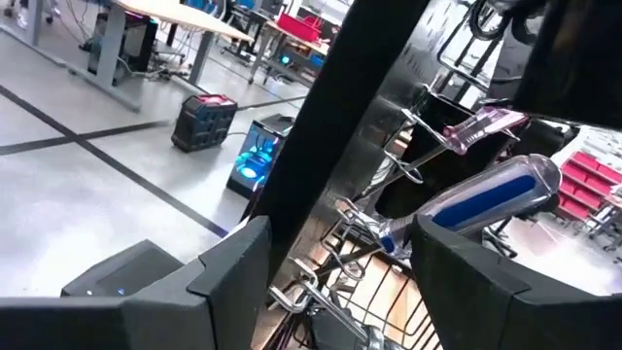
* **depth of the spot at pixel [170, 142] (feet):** 7.3
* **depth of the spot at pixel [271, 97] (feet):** 13.3
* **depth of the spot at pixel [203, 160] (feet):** 7.3
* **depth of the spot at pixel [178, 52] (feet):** 11.9
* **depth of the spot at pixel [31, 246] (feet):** 3.8
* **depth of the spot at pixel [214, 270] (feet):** 0.2
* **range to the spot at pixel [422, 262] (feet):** 0.3
